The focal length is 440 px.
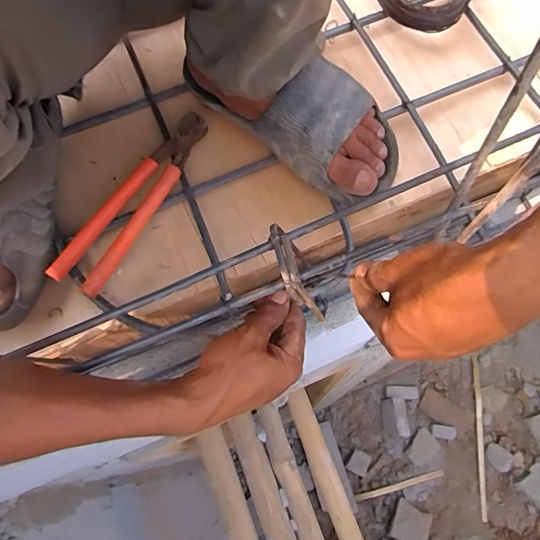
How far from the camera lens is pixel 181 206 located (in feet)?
1.576

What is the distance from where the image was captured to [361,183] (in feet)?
1.417

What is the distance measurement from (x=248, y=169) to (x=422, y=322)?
291 millimetres

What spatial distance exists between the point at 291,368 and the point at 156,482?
1.284 meters

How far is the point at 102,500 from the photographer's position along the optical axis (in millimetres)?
964

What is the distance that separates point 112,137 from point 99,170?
5.0cm

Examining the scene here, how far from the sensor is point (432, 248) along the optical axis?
0.813 ft

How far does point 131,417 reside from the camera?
28.8cm

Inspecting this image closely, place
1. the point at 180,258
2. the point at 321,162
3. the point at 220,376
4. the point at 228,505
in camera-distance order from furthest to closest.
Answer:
the point at 228,505 → the point at 180,258 → the point at 321,162 → the point at 220,376

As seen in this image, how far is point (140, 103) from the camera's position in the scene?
52.1cm

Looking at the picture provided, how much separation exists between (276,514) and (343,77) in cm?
87.8

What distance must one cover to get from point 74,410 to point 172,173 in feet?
0.840

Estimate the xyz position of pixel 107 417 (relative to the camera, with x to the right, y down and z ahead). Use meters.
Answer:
(-0.105, 0.095, 0.281)

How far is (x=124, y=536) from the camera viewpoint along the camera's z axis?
1020 mm

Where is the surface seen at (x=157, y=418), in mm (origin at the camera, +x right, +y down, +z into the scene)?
(-76, 101, 298)

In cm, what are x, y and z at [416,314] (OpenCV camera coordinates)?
(8.2, 2.5, 24.6)

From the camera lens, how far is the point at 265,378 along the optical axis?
13.41 inches

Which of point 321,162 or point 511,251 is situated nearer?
point 511,251

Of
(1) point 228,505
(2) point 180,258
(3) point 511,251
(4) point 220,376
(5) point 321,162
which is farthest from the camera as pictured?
(1) point 228,505

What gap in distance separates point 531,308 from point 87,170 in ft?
1.532

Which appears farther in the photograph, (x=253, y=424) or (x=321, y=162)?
(x=253, y=424)

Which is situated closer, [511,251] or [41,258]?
[511,251]

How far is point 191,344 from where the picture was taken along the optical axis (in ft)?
1.580
